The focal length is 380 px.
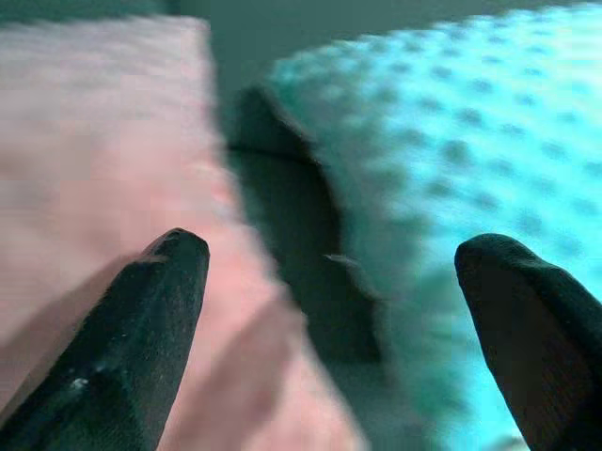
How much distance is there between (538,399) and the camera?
0.073 metres

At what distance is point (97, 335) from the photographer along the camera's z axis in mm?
60

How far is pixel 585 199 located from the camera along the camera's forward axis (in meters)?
0.179

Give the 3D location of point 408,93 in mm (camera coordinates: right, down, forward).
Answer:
(59, -70, 208)

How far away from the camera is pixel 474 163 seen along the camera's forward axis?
0.608 ft

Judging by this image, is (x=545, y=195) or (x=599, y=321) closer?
(x=599, y=321)

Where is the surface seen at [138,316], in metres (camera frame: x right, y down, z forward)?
(-0.027, 0.016, 0.065)

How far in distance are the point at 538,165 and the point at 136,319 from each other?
0.194 m

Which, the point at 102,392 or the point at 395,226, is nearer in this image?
the point at 102,392

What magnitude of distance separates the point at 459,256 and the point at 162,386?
81 mm

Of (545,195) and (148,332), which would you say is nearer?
(148,332)

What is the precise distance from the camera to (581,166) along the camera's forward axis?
0.186 metres

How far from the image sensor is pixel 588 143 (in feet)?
0.627

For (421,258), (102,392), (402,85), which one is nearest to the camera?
(102,392)

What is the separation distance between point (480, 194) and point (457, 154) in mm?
23

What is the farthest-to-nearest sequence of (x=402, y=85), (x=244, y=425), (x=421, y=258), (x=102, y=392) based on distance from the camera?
(x=402, y=85) → (x=421, y=258) → (x=244, y=425) → (x=102, y=392)

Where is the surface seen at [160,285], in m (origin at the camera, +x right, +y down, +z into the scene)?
(-0.026, 0.012, 0.071)

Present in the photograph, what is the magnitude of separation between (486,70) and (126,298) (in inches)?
8.83

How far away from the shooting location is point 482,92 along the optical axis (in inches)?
8.16

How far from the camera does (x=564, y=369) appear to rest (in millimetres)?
65

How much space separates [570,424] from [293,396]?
0.100 m

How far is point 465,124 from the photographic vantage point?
19.7 centimetres
